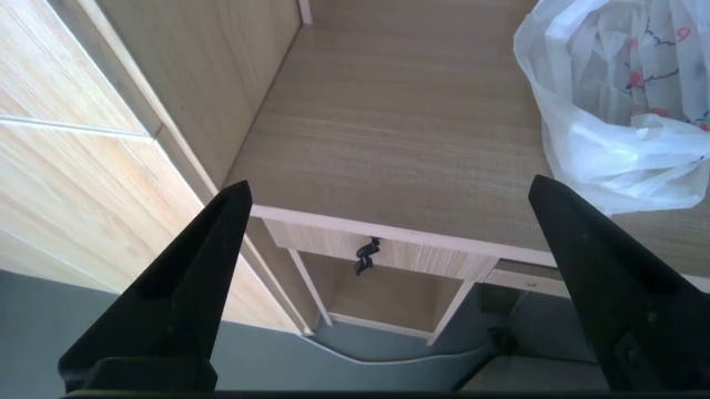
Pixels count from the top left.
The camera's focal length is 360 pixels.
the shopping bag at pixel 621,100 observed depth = 387 mm
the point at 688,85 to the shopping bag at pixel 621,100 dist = 53 mm
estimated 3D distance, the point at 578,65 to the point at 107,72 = 472 mm
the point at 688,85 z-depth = 344 mm
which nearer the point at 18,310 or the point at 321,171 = The point at 321,171
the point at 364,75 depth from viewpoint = 479 mm
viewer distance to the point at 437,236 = 365 mm
